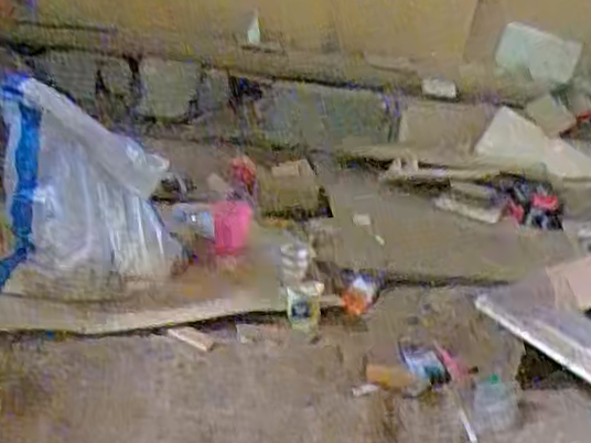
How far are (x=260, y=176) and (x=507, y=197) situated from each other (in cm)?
58.4

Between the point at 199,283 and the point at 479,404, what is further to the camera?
the point at 199,283

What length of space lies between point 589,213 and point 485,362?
632 millimetres

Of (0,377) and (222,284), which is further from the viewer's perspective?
(222,284)

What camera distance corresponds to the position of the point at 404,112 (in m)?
2.105

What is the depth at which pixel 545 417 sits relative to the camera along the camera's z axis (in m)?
1.328

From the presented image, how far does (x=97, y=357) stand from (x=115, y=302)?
0.551 feet

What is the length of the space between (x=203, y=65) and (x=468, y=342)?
1.084 metres

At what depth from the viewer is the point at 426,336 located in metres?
1.466

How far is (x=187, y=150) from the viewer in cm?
201.5

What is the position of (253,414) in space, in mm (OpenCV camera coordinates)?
(-64, 291, 1208)

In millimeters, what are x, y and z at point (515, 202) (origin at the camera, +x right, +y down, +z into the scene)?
(520, -46, 1888)

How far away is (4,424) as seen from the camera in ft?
3.813

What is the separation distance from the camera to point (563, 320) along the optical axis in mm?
1268

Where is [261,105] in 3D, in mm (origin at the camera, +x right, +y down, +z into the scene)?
(-90, -310, 2141)

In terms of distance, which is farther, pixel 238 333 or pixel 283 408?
pixel 238 333

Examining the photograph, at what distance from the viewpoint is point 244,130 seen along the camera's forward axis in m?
2.211

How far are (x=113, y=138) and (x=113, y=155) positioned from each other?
30 mm

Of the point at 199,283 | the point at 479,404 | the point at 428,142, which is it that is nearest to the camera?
the point at 479,404

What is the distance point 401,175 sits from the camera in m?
1.906

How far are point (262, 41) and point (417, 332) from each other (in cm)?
93.9

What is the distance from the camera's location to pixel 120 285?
144.7cm

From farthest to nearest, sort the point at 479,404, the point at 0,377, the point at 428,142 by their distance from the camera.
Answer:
the point at 428,142 → the point at 479,404 → the point at 0,377
